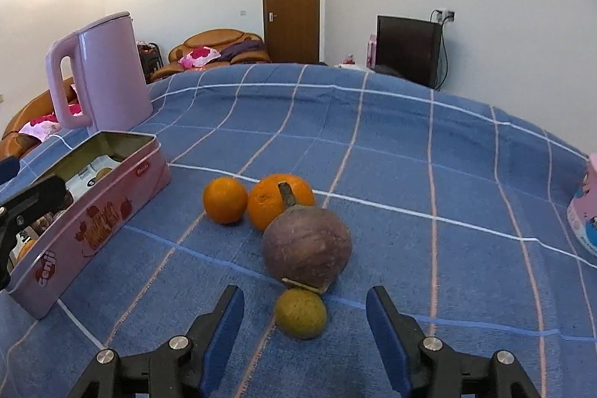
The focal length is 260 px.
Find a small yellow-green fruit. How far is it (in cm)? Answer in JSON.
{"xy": [299, 311], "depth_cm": 12.3}
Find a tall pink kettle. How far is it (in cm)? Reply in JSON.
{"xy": [120, 109], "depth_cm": 33.7}
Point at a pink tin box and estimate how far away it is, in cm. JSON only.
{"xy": [108, 200], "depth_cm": 17.5}
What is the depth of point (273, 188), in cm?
16.9
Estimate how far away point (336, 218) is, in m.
0.14
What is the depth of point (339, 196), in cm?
21.7
